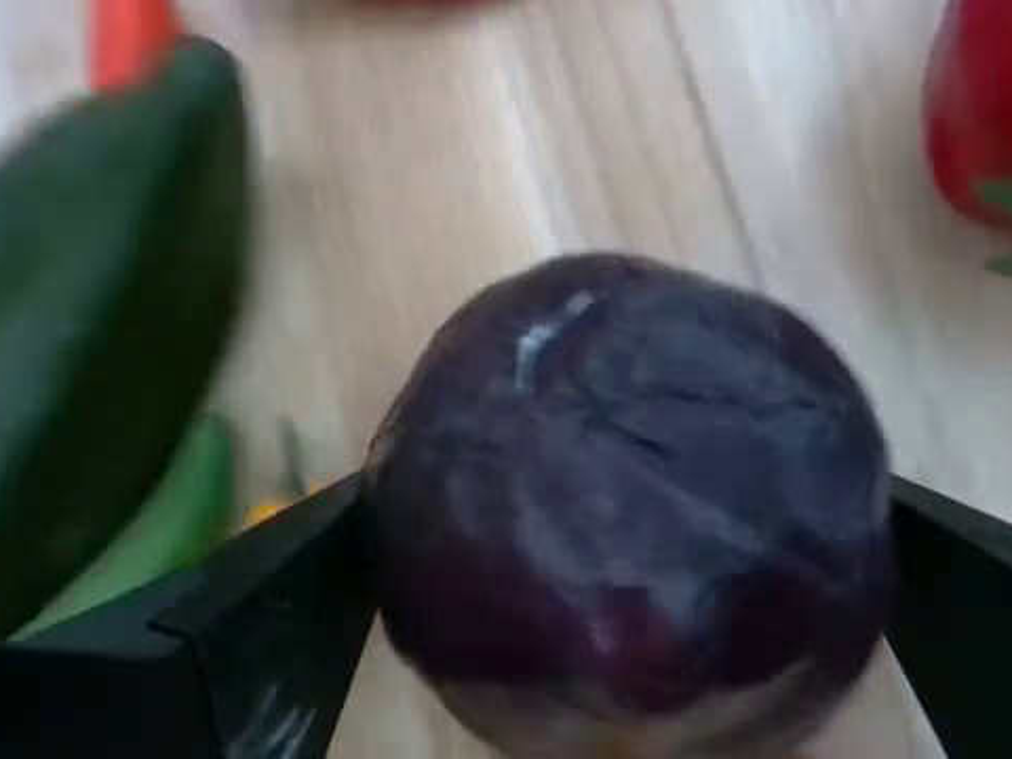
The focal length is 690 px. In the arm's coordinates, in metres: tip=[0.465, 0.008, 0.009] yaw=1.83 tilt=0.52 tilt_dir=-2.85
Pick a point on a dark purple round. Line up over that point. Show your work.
Dark purple round: at (633, 507)
Spot straight below the gripper: (619, 499)
Error right in the picture ≈ -0.002 m
Error up in the picture ≈ 0.000 m
Picture right, in the arm's axes = (cos(yaw), sin(yaw)) = (cos(1.83), sin(1.83)) = (-0.256, 0.967)
Picture up, in the arm's axes = (-sin(yaw), cos(yaw)) = (-0.967, -0.256)
Move = error right × picture right + error up × picture up = -0.002 × (-0.256, 0.967) + 0.000 × (-0.967, -0.256) = (0.001, -0.002) m
Target = tip + move = (0.465, 0.008) + (0.001, -0.002) = (0.466, 0.006) m
Distance to move = √(0.001² + (-0.002)²) = 0.002 m
Lined up to begin with (within 0.02 m)? 0.002 < 0.02, so yes
